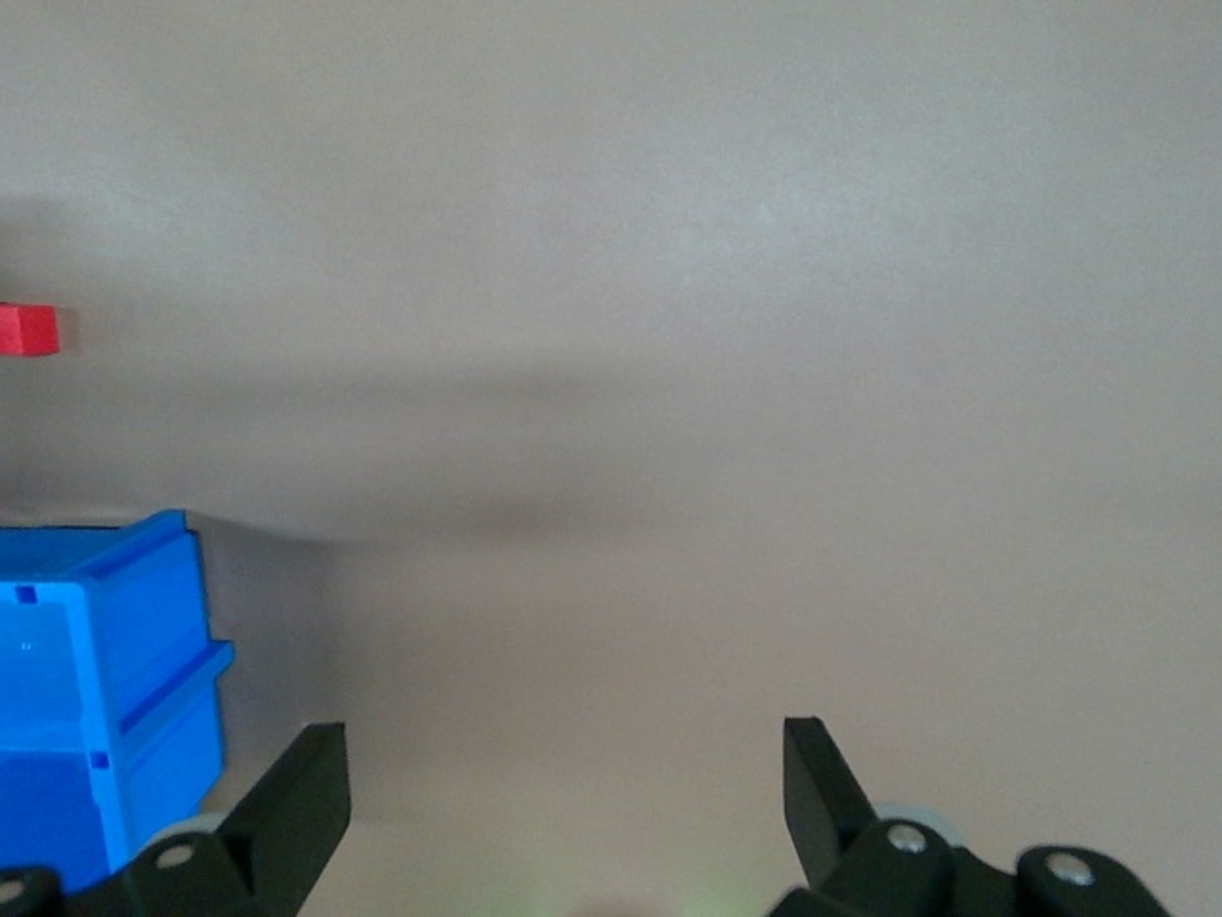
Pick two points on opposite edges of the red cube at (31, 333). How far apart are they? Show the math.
Actual span ≈ 3.8 cm
Endpoints: (31, 304), (31, 356)
Span in pixels = 356 − 304 = 52 px
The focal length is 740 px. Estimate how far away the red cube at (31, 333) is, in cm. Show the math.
Depth = focal length × actual span ÷ span in pixels = 740 × 3.8 ÷ 52 = 54.1 cm
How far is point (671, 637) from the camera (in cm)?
60.4
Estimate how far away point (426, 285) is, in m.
0.54
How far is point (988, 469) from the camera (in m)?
0.56
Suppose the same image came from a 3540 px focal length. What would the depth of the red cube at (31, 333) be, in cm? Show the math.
Depth = focal length × actual span ÷ span in pixels = 3540 × 3.8 ÷ 52 = 258.7 cm
